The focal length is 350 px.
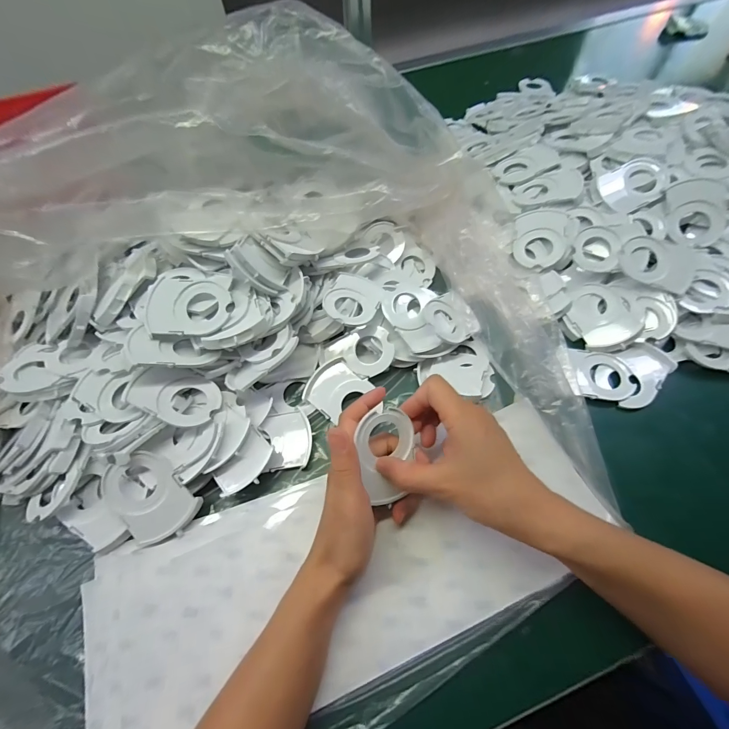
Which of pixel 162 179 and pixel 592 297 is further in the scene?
pixel 162 179

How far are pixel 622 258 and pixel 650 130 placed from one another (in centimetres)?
20.7

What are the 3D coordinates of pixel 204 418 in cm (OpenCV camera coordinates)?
(-14.5, 4.9, 31.4)

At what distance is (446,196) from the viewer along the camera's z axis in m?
0.399

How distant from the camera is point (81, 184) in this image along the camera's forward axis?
15.83 inches

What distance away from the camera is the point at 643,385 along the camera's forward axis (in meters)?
0.343

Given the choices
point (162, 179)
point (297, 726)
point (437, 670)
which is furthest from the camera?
point (162, 179)

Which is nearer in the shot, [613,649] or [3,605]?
[613,649]

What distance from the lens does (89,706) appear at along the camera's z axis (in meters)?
0.251

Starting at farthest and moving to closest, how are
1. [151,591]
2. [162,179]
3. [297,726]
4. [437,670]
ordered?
[162,179] > [151,591] > [437,670] > [297,726]

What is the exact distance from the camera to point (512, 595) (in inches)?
10.37

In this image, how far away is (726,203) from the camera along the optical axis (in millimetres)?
368

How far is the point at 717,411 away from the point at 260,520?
1.456 ft

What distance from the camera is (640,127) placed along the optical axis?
440 mm

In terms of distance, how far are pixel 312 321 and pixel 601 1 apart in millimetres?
2527

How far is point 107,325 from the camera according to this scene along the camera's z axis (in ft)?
1.111

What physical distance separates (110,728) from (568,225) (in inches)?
23.73

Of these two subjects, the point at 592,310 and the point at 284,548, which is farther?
the point at 592,310

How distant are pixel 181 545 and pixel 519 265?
0.446m

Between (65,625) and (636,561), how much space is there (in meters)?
0.433

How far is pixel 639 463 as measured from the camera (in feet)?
1.038

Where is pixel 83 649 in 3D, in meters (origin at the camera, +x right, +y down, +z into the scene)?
(-0.219, 0.223, 0.269)

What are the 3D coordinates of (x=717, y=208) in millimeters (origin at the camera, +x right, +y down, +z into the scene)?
(376, -167, 368)
